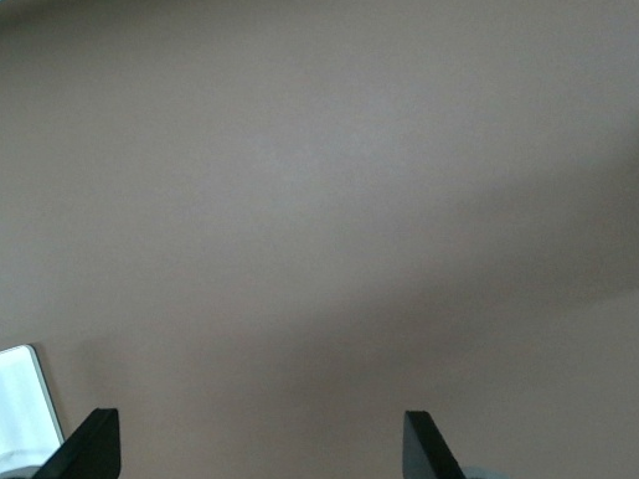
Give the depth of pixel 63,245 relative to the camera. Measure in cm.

54.2 cm

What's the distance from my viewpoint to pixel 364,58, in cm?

51.6 cm

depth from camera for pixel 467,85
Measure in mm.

512 mm

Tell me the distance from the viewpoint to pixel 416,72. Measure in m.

0.514 m

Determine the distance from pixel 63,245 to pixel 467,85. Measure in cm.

48.4 cm

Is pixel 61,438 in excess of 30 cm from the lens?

yes

